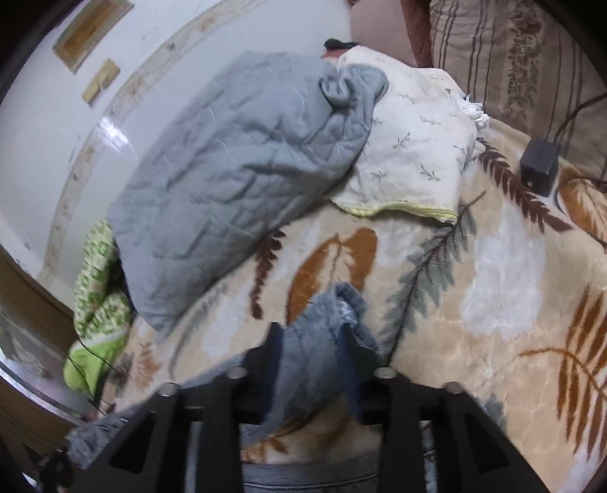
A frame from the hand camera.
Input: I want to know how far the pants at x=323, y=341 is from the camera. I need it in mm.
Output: Roughly 191 millimeters from the viewpoint.
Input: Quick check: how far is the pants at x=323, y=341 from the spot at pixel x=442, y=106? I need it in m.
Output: Approximately 0.321 meters.
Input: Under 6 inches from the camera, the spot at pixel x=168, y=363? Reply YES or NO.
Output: NO
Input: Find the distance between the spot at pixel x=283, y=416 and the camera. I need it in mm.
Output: About 178 millimeters.
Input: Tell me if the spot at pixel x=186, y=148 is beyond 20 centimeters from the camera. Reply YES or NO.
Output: YES
